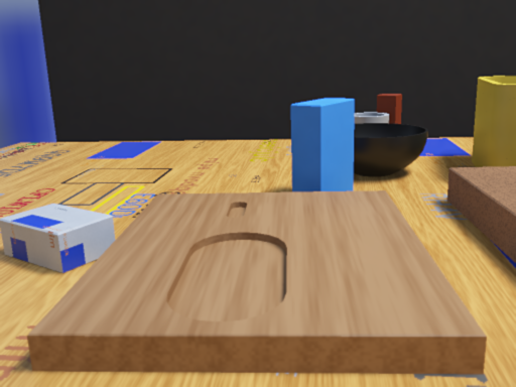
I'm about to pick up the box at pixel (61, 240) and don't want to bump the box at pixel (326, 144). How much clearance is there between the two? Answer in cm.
13.2

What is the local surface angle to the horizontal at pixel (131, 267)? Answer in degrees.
0

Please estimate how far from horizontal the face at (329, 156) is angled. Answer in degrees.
90

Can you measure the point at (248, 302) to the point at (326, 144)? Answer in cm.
17.2

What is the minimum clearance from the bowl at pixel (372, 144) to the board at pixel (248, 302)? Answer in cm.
7.4

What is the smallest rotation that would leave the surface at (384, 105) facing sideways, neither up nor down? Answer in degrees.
0

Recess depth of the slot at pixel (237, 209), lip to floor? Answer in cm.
0.4

